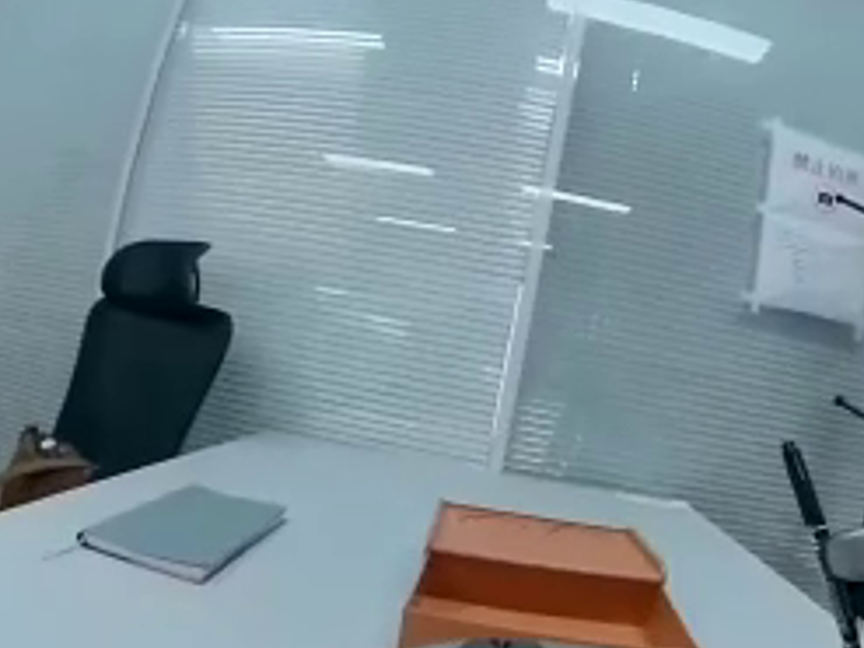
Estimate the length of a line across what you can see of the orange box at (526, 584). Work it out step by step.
Physical span ≈ 24.9 cm
Opposite edges: (422, 576), (666, 595)
Span in the image = sqrt((666 - 422)^2 + (595 - 576)^2) = 245 px
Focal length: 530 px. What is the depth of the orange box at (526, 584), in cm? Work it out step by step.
Depth = focal length * physical span / span in the image = 530 * 24.9 / 245 = 53.9 cm
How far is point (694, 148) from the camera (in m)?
1.206
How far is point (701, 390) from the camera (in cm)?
123.0
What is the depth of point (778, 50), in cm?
119.4
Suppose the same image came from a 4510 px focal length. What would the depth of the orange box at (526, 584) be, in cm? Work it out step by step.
Depth = focal length * physical span / span in the image = 4510 * 24.9 / 245 = 458.4 cm
